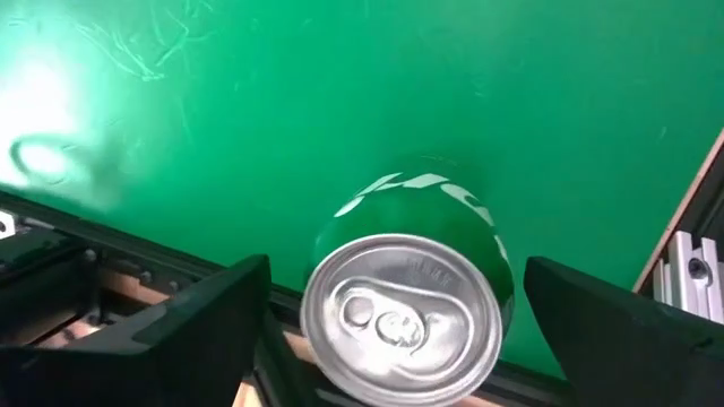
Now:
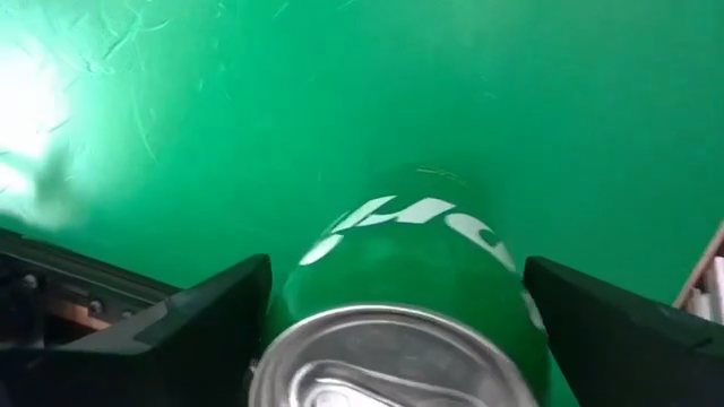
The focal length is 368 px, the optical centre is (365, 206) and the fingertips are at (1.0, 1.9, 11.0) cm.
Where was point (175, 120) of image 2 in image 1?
[214, 116]
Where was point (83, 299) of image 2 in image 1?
[134, 271]
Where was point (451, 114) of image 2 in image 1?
[450, 111]
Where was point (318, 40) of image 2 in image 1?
[337, 48]
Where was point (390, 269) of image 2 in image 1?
[397, 213]
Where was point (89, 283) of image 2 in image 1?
[140, 257]
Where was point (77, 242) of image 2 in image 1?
[125, 222]
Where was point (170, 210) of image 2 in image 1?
[207, 194]
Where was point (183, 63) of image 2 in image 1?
[222, 68]
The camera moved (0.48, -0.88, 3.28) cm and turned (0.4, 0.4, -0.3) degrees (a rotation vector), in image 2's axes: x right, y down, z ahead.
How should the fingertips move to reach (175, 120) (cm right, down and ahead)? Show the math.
In image 1: (214, 116)
Lens distortion: small
With the camera's turn undone = (214, 116) rotated by (-0.4, -0.4, 0.3) degrees = (212, 118)
Parallax in x = 212 − 175 = 37 px
Pixels from centre = 212 − 365 = -153 px
Depth = (focal length × move right − pixels from centre × move ahead) ÷ parallax = (368 × 0.48 − (-153) × 3.28) ÷ 37 = (176.64 − (-501.84)) ÷ 37 = 678.48 ÷ 37 = 18.3 cm
Right of the camera = (x − centre x) × depth ÷ focal length = (175 − 365) × 18.3 ÷ 368 = -9.4 cm
Down from the camera = (y − centre y) × depth ÷ focal length = (120 − 206) × 18.3 ÷ 368 = -4.3 cm
Offset = (right, down, depth) − fingertips = (-9.4, -4.3, 18.3) − (1.0, 1.9, 11.0) = (-10.4, -6.2, 7.3) cm
Would closing now pinch that exact spot? no
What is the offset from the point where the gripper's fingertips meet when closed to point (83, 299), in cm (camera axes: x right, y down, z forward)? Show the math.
In image 1: (134, 271)
Lens distortion: small
With the camera's turn undone = (134, 271) rotated by (-0.4, -0.4, 0.3) degrees = (130, 273)
Parallax in x = 130 − 83 = 47 px
Pixels from centre = 130 − 365 = -235 px
Depth = (focal length × move right − pixels from centre × move ahead) ÷ parallax = (368 × 0.48 − (-235) × 3.28) ÷ 47 = (176.64 − (-770.8)) ÷ 47 = 947.44 ÷ 47 = 20.2 cm
Right of the camera ≈ -15.7 cm
Down from the camera ≈ 5.1 cm
Offset = (right, down, depth) − fingertips = (-15.7, 5.1, 20.2) − (1.0, 1.9, 11.0) = (-16.7, 3.2, 9.2) cm
Would closing now pinch that exact spot? no
